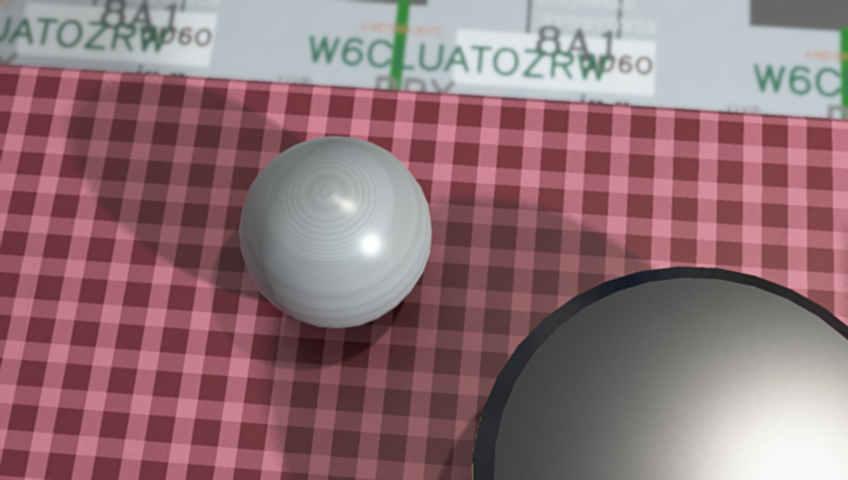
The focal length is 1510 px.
Depth comparison between the spot at (249, 125) and the ball near (335, 231): which is farther? spot at (249, 125)
Find the depth of the spot at (47, 434). Measure in centimeters. Digits only. 32.1
Depth to the spot at (833, 306), please. Measure in centimeters. Digits only. 32.6
